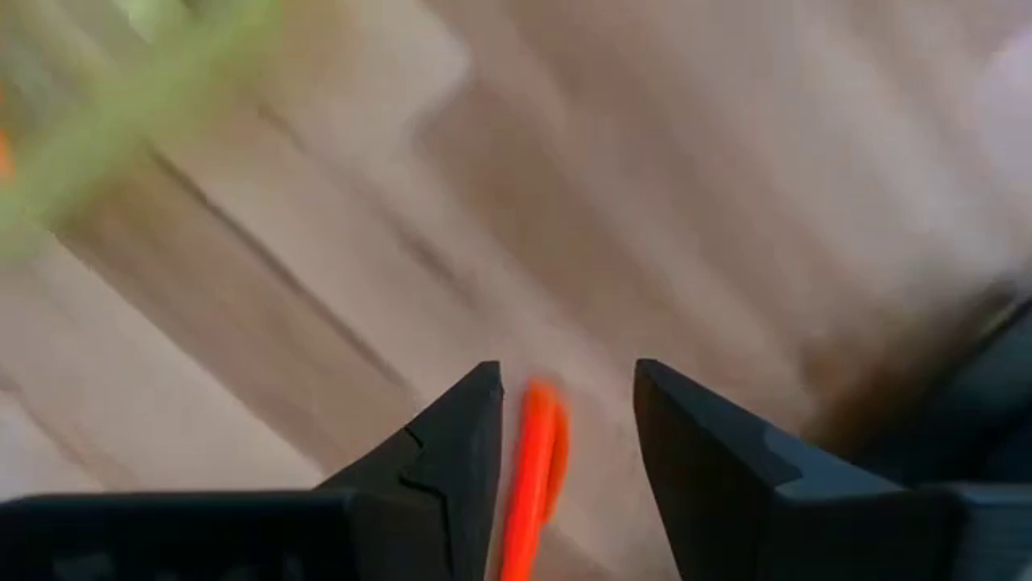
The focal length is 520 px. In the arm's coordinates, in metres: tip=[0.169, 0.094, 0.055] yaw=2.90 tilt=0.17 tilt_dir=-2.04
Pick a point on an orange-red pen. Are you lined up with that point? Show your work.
Orange-red pen: pixel (542, 449)
Where the gripper would land: (548, 306)
Gap right in the image ~ 0.000 m
Gap up in the image ~ -0.053 m
Image right, in the arm's axes = (cos(yaw), sin(yaw)) = (cos(2.90), sin(2.90)) = (-0.971, 0.239)
Image up, in the arm's axes = (-sin(yaw), cos(yaw)) = (-0.239, -0.971)
Move = gap right * image right + gap up * image up = 0.000 * (-0.971, 0.239) + (-0.053) * (-0.239, -0.971) = (0.013, 0.051) m
Target = tip + move = (0.169, 0.094) + (0.013, 0.051) = (0.182, 0.145) m
Length of the move = sqrt(0.013**2 + 0.051**2) = 0.053 m
Lined up (within 0.02 m)? 0.053 >= 0.02, so no
